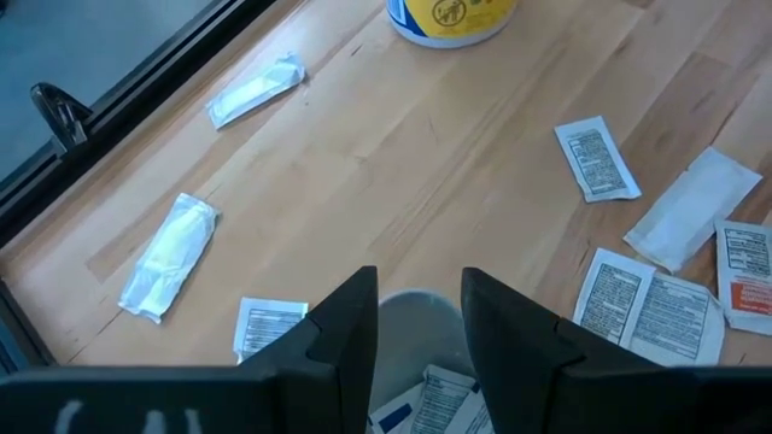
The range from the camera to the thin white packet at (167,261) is 10.8 in.
